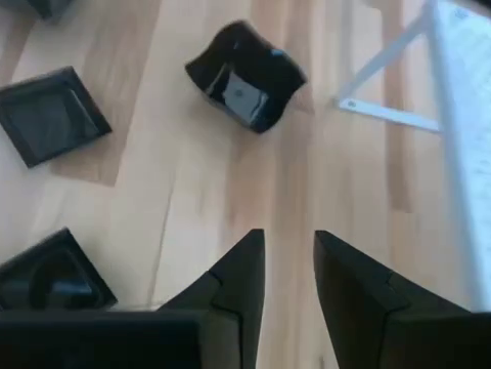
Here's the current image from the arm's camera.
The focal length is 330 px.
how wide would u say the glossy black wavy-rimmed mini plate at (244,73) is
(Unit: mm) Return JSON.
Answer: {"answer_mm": 83}
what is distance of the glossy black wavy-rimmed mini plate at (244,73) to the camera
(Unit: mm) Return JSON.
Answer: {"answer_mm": 300}
